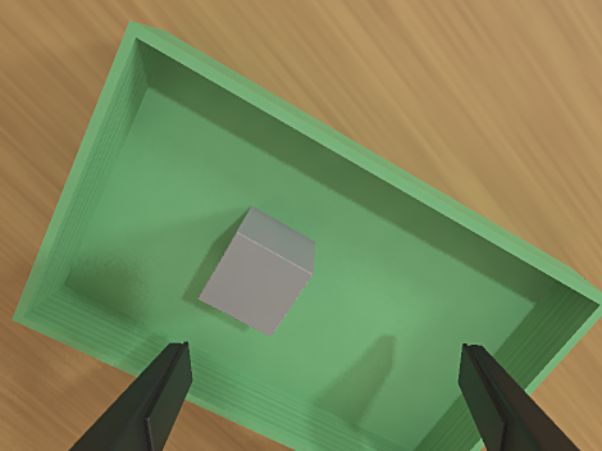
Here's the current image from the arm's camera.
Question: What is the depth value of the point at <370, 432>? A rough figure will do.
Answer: Roughly 9 inches from the viewpoint.

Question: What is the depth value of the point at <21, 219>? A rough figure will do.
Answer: Roughly 8 inches from the viewpoint.

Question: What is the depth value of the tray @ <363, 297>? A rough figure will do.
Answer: Roughly 8 inches from the viewpoint.

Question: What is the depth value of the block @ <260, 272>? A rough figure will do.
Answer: Roughly 6 inches from the viewpoint.

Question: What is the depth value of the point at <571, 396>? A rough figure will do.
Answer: Roughly 8 inches from the viewpoint.

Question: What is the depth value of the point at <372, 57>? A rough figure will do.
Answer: Roughly 6 inches from the viewpoint.

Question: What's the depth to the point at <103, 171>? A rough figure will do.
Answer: It's about 7 inches away.

